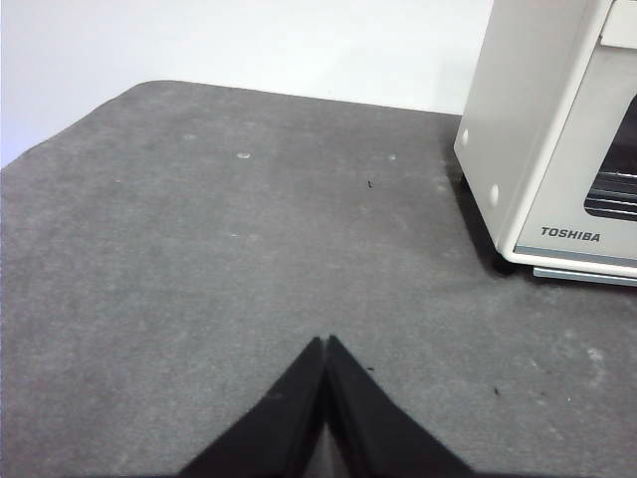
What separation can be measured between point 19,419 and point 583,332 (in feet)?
1.14

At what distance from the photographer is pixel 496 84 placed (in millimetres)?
392

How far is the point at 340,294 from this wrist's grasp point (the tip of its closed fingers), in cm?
20.6

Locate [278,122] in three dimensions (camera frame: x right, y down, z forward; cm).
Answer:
(-6.5, -15.7, 60.9)

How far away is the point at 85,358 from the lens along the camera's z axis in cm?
26.0

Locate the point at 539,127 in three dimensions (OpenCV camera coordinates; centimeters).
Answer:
(13.8, -7.2, 29.3)

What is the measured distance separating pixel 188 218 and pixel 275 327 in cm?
15.0

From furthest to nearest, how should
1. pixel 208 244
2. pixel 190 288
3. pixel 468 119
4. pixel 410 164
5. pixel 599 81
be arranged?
pixel 410 164
pixel 468 119
pixel 208 244
pixel 190 288
pixel 599 81

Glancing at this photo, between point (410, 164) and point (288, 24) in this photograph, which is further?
point (288, 24)

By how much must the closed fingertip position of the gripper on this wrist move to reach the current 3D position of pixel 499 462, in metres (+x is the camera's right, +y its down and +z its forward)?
(0.087, 0.084, 0.109)

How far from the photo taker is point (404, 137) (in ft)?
1.99

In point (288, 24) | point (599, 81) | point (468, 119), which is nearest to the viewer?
point (599, 81)

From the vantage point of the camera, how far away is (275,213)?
1.357 feet

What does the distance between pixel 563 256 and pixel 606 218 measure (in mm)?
39

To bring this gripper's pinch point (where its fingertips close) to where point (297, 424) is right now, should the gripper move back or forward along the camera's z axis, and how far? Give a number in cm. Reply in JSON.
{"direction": "back", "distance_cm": 4.2}

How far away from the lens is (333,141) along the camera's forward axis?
22.57 inches

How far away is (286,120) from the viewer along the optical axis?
2.033ft

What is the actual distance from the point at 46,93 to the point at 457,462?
85.3 centimetres

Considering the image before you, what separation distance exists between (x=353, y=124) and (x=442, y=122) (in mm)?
142

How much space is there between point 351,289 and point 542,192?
0.483 feet

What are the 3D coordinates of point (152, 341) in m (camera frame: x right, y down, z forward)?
(-0.105, 0.062, 0.275)

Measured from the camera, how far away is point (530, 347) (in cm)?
30.3

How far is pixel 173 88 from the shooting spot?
2.269 ft

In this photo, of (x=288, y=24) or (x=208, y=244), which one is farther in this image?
(x=288, y=24)

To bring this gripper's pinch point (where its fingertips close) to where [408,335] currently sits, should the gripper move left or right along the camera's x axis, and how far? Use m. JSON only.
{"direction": "right", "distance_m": 0.054}

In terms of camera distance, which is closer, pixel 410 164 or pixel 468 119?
pixel 468 119

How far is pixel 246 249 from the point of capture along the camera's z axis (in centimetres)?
36.3
